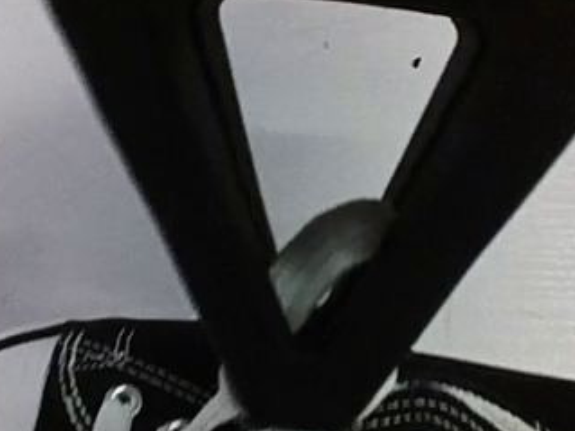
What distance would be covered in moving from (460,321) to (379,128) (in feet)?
0.24

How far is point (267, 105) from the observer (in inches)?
8.71

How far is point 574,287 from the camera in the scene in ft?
0.56

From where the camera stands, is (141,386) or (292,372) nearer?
(292,372)

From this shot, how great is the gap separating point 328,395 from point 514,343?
10.2cm

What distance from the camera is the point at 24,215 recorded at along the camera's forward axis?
0.728ft

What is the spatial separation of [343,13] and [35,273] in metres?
0.15

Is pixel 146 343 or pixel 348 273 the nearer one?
pixel 348 273

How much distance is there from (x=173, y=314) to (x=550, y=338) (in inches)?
4.55

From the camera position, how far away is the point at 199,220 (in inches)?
2.71

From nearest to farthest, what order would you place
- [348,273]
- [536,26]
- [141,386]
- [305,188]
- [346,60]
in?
1. [536,26]
2. [348,273]
3. [141,386]
4. [305,188]
5. [346,60]

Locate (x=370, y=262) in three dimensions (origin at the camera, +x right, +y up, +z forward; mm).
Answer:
(10, -5, 71)

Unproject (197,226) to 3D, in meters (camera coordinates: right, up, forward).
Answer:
(-0.010, -0.001, 0.069)

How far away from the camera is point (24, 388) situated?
15.0 cm

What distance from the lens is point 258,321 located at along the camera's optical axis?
3.01 inches

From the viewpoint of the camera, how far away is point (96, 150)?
22.8 centimetres

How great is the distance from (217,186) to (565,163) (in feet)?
0.52

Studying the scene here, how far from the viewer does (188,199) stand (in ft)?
0.22

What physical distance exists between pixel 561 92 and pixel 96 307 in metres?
0.17

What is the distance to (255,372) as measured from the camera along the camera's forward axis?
0.08 meters

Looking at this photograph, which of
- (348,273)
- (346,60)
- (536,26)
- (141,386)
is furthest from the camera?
(346,60)

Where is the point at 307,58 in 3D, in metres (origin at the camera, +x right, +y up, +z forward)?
(0.007, 0.059, 0.228)

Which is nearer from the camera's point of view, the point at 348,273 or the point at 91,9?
the point at 91,9
